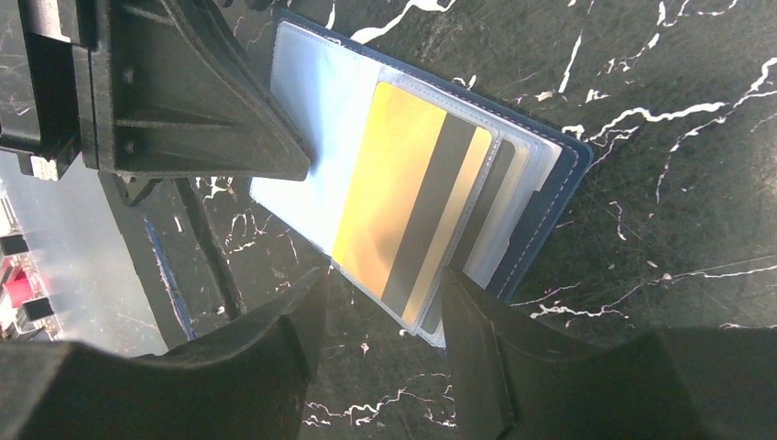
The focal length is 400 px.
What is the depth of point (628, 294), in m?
0.131
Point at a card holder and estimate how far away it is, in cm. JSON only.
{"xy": [441, 182], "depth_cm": 14.4}
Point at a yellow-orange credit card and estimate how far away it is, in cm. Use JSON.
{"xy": [424, 148], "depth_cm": 14.6}
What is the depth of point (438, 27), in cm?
15.0
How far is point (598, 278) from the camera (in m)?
0.135
